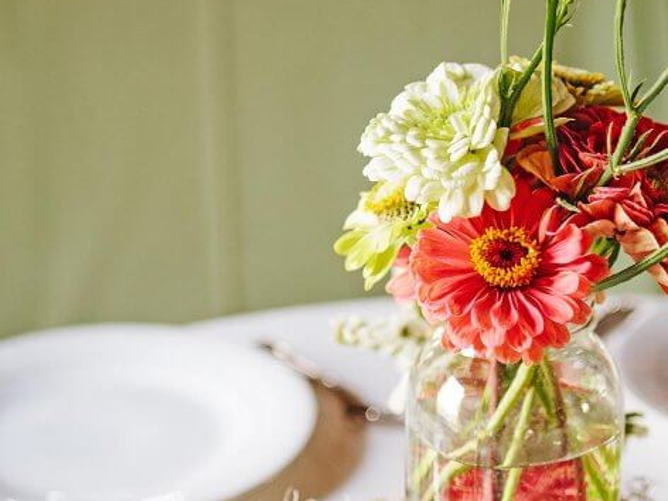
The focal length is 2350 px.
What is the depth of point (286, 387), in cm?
143.0
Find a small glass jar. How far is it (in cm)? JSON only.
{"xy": [513, 493], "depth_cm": 106.4}
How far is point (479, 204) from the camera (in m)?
0.952
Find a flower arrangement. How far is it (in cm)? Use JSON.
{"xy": [562, 207], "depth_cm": 98.8}
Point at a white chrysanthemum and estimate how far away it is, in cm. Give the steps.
Position in the image: (443, 143)
Opposite edges: (442, 62), (445, 221)
Size in pixels = √((445 − 442)² + (221 − 62)²) = 159 px
Real size ≈ 6.5 cm
Depth = focal length × real size ÷ size in pixels = 2350 × 6.5 ÷ 159 = 96.1 cm
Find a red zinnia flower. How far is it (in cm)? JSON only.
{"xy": [641, 194], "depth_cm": 97.7}
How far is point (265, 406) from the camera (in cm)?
141.7
